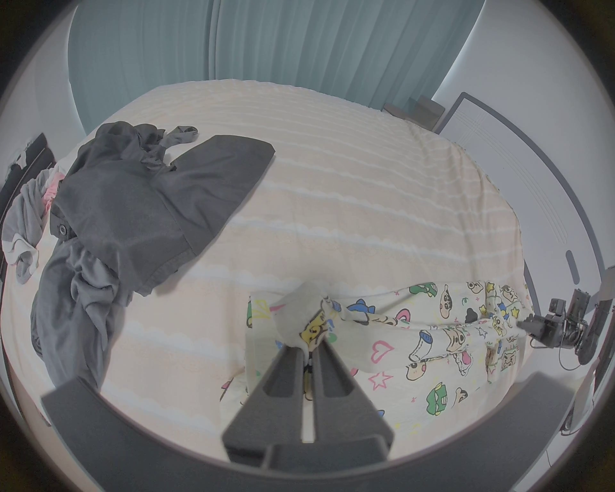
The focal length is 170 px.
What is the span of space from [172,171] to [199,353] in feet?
0.739

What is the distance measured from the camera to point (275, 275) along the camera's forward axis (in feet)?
0.596

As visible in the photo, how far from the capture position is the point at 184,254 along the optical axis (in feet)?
0.476

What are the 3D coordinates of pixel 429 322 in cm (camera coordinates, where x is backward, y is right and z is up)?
(-18.0, 16.5, -10.3)

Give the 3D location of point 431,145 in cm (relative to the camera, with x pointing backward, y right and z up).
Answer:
(-58.6, 58.4, 47.1)

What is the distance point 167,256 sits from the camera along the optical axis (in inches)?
5.05

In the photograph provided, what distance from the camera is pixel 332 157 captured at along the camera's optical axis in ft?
1.112

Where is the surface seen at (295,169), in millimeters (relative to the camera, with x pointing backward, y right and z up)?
(-285, -22, 138)

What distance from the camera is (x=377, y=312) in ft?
0.593

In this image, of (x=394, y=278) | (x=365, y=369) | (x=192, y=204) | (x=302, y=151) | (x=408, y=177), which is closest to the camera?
(x=365, y=369)

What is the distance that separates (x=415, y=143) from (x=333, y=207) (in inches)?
28.31

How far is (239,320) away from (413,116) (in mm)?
1818

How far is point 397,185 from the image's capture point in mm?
349

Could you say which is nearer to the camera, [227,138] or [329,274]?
[329,274]

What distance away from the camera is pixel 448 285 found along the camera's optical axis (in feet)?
0.712

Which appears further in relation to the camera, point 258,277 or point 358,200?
point 358,200

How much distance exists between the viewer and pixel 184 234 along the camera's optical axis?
0.468 ft

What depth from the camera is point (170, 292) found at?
144 mm

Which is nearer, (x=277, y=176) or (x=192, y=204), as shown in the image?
(x=192, y=204)

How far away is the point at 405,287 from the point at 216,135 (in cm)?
38.0

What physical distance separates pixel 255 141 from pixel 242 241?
0.175 meters

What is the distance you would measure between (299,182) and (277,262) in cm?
14.9

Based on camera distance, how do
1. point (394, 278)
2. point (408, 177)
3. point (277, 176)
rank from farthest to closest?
point (408, 177) → point (277, 176) → point (394, 278)
